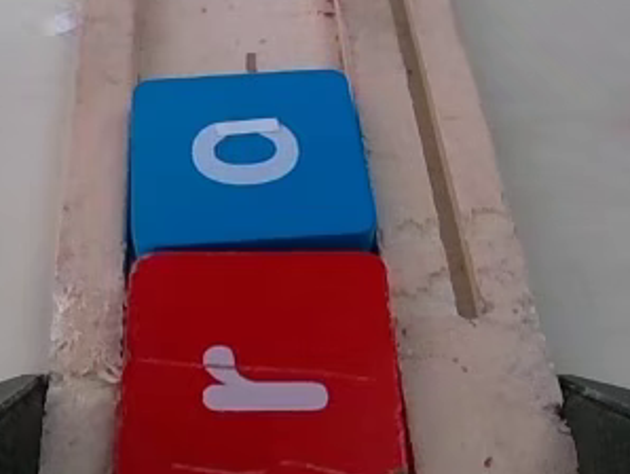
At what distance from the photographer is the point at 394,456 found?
0.274 ft

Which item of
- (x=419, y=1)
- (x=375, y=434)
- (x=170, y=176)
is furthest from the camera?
(x=419, y=1)

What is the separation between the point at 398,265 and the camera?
10.8 centimetres

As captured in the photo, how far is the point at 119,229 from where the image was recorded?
0.108m

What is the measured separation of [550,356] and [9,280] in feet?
0.238

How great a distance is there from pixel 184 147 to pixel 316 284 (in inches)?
1.09

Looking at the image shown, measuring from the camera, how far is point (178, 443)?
8.2 centimetres

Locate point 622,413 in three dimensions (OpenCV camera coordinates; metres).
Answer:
(0.031, 0.018, 0.086)

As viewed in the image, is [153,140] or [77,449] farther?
[153,140]

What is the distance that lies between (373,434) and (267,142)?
0.044 meters

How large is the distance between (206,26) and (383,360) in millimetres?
72

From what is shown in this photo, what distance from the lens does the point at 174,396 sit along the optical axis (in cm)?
8.6

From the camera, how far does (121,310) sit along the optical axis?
100mm

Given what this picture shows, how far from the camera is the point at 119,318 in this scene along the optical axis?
0.099 meters

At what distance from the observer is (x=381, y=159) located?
119mm

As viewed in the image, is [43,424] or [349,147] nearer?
[43,424]

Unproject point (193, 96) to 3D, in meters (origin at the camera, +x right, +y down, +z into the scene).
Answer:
(-0.017, -0.019, 0.118)

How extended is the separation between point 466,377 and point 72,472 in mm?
47

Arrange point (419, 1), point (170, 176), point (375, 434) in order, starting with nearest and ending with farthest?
point (375, 434), point (170, 176), point (419, 1)

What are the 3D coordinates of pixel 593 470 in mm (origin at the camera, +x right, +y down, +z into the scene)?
(30, 25, 90)

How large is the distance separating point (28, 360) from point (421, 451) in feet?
0.168

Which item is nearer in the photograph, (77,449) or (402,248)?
(77,449)

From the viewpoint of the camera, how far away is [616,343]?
110 millimetres
